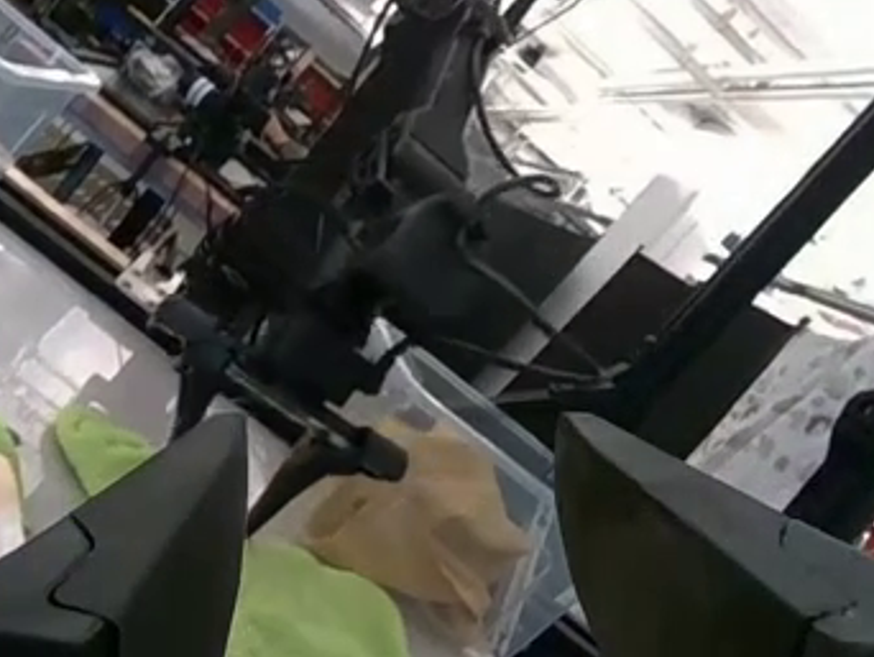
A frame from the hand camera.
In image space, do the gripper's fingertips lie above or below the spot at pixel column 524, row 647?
above
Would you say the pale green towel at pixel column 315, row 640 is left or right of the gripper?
left
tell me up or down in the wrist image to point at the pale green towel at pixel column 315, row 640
down
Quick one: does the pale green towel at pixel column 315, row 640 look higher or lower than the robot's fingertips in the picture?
lower
